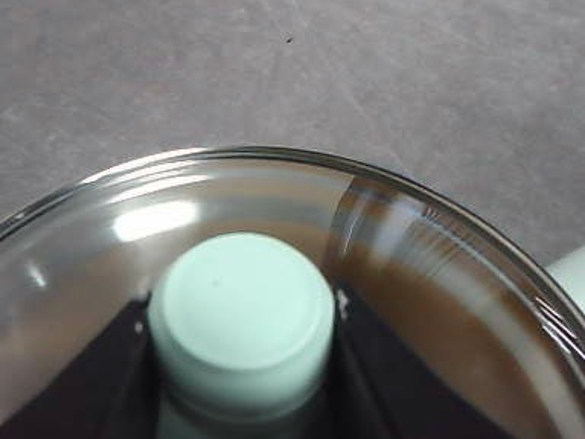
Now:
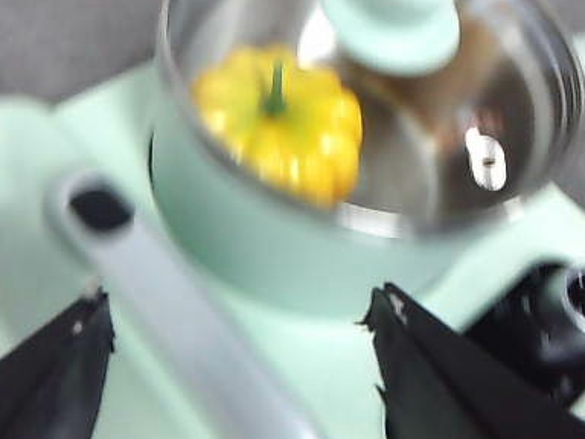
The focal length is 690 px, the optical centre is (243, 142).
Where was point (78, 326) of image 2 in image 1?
on the gripper
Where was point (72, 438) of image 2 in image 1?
on the gripper
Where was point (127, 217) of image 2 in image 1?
out of view
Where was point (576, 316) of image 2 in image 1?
out of view
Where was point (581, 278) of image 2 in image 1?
out of view
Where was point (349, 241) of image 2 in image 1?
out of view
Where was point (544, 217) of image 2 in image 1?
out of view
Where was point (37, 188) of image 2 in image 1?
out of view
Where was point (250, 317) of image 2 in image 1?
out of view
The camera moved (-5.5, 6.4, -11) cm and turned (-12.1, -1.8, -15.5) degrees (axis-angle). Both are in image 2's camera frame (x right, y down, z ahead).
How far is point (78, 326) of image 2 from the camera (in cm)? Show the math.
In image 1: it moves with the camera, so can't triangulate
Depth: about 10.4 cm
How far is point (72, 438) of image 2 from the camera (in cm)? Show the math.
In image 1: it moves with the camera, so can't triangulate
Depth: about 10.2 cm
